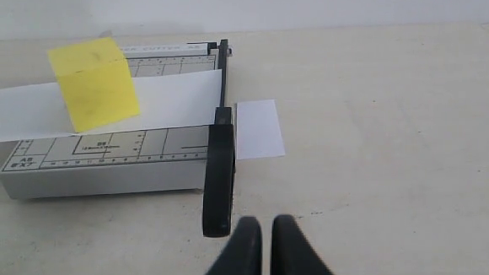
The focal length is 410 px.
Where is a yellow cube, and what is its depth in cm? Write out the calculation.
Pixel: (94, 83)
Edge pixels: (82, 42), (107, 124)
Size in the image = sqrt((107 - 82)^2 + (124 - 42)^2) = 86 px
Actual size ≈ 8.2 cm
Distance from the camera = focal length * actual size / size in the image = 410 * 8.2 / 86 = 39.1 cm
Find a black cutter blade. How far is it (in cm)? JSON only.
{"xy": [221, 156], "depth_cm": 29.8}
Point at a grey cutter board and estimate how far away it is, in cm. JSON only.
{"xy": [102, 164], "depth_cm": 34.9}
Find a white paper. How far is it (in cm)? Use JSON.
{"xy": [169, 101], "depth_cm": 42.5}
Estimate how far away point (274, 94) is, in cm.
50.4
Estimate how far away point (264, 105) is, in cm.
48.2
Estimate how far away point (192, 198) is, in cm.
36.6
